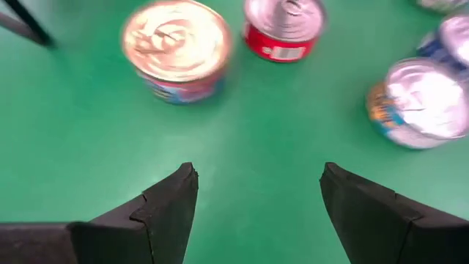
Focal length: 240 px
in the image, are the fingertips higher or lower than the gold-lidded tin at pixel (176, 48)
In the image, the fingertips appear lower than the gold-lidded tin at pixel (176, 48).

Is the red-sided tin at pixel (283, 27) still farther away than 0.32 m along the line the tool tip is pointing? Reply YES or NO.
NO.

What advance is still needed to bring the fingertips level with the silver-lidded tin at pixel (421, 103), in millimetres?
117 mm or so.

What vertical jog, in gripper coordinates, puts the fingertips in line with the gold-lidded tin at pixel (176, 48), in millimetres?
The up/down move of the end effector in its own frame that lines it up with the gold-lidded tin at pixel (176, 48) is 56 mm up.

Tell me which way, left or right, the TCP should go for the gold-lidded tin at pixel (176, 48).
The answer is left.

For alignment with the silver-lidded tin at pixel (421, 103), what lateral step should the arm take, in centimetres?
Estimate: 16.0 cm right.

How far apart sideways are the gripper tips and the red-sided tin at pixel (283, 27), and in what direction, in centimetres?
3.5 cm right to line up with the red-sided tin at pixel (283, 27).

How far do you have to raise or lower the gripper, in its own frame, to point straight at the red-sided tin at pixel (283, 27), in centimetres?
The up/down offset of the red-sided tin at pixel (283, 27) from the tool axis, in the tool frame, is 7.5 cm up.

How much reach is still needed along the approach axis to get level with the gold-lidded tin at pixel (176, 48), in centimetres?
It's 10.4 cm.

